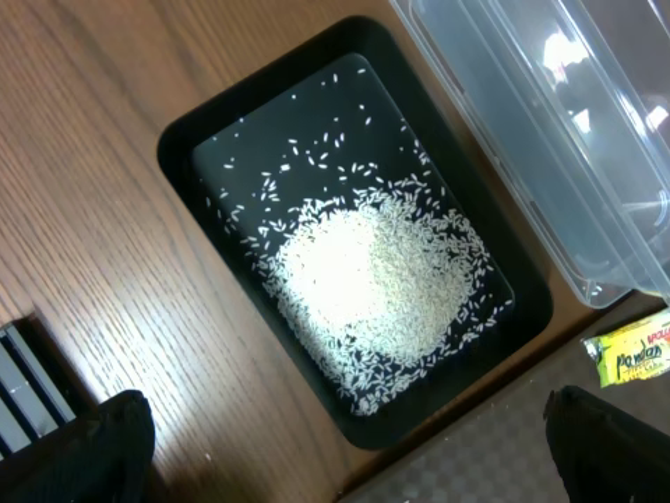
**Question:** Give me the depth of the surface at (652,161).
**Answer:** about 381 mm

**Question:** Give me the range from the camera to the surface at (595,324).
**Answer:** about 378 mm

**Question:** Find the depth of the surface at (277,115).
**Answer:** about 348 mm

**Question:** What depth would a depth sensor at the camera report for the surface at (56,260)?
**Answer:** about 330 mm

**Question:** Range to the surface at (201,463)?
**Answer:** about 343 mm

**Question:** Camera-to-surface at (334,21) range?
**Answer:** about 351 mm

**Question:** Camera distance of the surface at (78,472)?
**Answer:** about 71 mm

